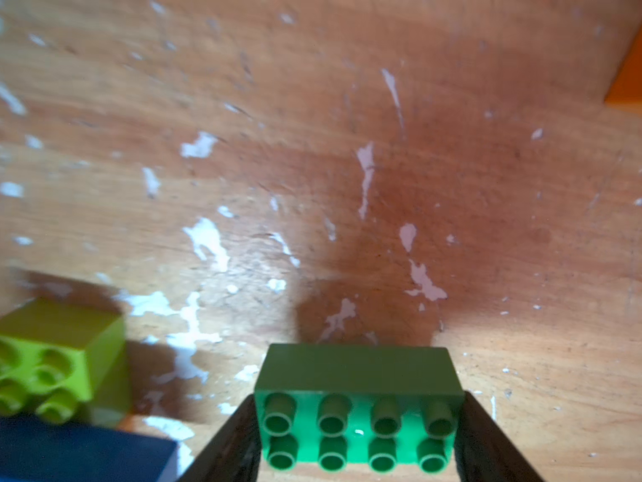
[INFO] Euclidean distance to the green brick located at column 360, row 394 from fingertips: 1.9 centimetres
